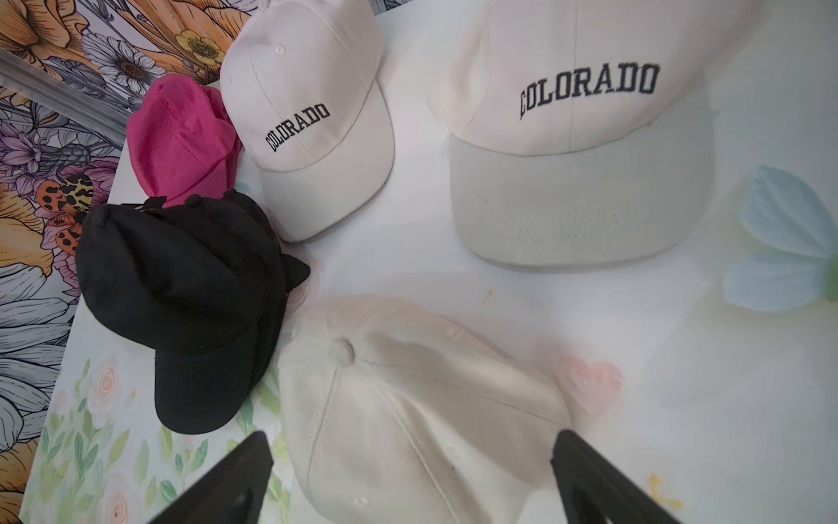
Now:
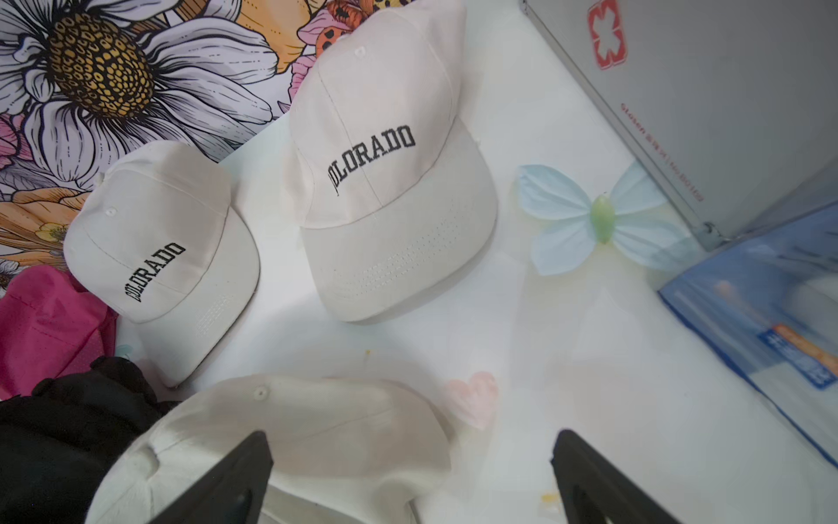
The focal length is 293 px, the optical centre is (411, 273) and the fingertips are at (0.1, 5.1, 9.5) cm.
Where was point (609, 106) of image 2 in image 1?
out of view
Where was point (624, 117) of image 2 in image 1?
out of view
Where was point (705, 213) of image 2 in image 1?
out of view
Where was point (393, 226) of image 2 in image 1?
[574, 179]
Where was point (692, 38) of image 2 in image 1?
out of view
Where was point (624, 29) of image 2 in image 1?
out of view
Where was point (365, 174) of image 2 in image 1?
[573, 107]
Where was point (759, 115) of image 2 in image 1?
out of view
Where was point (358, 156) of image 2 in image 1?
[576, 83]
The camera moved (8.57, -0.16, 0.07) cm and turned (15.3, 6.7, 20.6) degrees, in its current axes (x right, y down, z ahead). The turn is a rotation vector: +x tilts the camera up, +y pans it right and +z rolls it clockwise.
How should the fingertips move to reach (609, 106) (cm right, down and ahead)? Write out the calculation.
Same point in image 1: out of view, so can't triangulate
Depth by eye: about 19.3 cm
Right of the camera: about 13.1 cm
Down from the camera: about -10.3 cm
From the fingertips = (right, down, depth) - fingertips = (13.1, -10.3, 19.3) - (0.1, 5.1, 9.5) = (13.0, -15.4, 9.8) cm
Between the fingers? no
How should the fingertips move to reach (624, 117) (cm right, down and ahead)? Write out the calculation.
Same point in image 1: out of view, so can't triangulate
Depth by eye: about 18.3 cm
Right of the camera: about 13.4 cm
Down from the camera: about -9.1 cm
From the fingertips = (right, down, depth) - fingertips = (13.4, -9.1, 18.3) - (0.1, 5.1, 9.5) = (13.3, -14.2, 8.8) cm
Between the fingers? no
